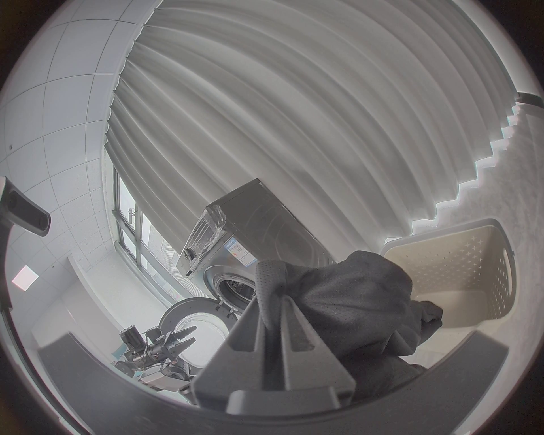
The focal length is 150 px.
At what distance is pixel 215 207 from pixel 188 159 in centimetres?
77.2

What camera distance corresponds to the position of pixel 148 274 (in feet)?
9.496

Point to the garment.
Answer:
[352, 301]

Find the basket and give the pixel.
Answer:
[481, 255]

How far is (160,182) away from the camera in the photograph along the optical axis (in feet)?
3.448

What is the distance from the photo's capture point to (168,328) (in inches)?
20.36

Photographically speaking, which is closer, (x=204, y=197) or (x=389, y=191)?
(x=389, y=191)

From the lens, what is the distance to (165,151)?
0.918 metres

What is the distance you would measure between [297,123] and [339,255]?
776 mm

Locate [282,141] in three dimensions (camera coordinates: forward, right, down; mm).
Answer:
(650, 47, -361)

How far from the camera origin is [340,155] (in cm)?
63.8

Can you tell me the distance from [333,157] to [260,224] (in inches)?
19.26

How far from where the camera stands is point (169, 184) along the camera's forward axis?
102.5 cm

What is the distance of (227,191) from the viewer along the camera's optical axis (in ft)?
3.102

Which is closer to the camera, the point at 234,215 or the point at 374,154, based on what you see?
the point at 234,215

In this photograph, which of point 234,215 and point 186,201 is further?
point 186,201

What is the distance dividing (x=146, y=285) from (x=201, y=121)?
13.814ft

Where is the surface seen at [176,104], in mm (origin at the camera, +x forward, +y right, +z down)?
(681, -605, -713)

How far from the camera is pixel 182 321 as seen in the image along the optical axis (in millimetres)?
572
